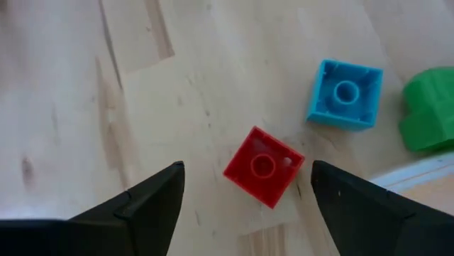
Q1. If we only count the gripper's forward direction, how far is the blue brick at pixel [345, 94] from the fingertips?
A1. Around 0.029 m

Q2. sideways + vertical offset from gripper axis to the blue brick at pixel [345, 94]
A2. 0.054 m to the right, 0.031 m up

